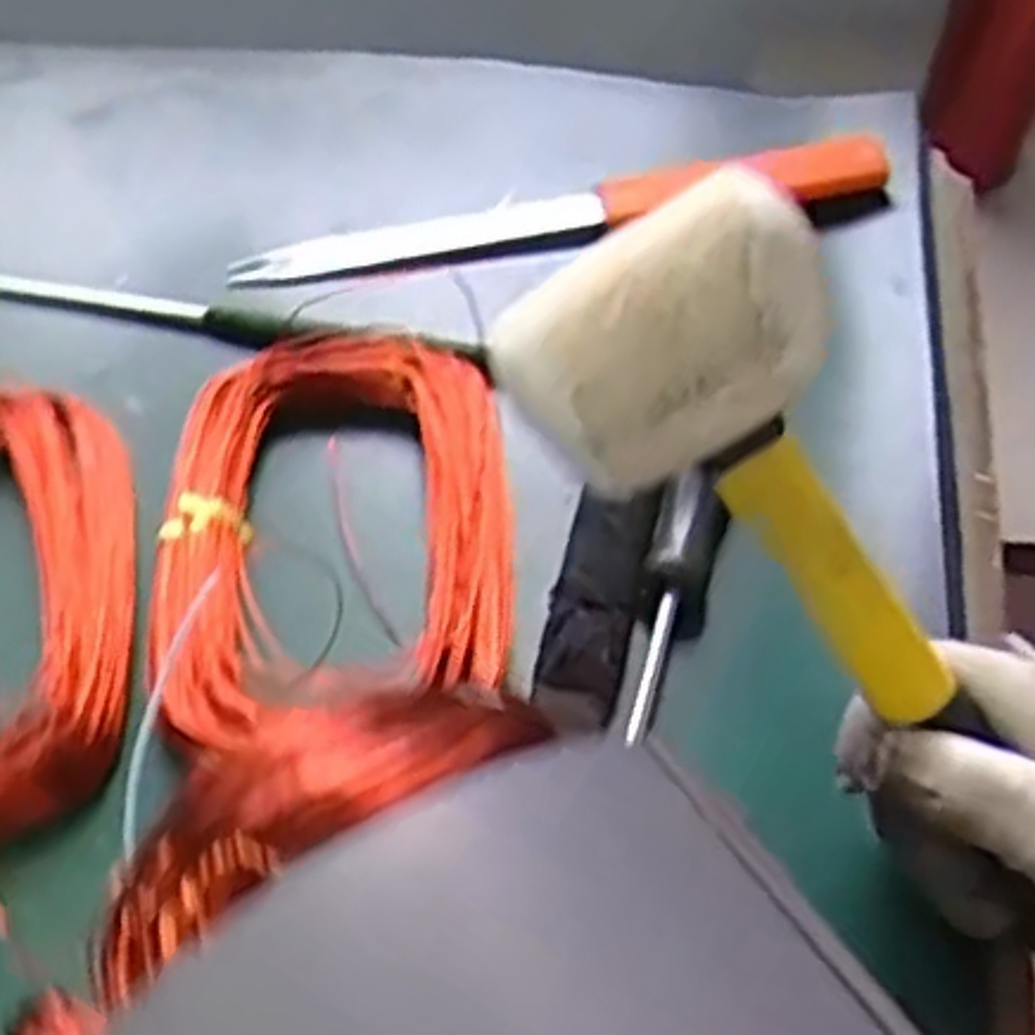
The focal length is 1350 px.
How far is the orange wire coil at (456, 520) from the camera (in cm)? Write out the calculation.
Endpoints: (247, 360), (247, 735)
Real span ≈ 12.8 cm
Span in pixels = 735 − 360 = 375 px
Distance from the camera = focal length × real span / span in pixels = 1350 × 12.8 / 375 = 46.1 cm
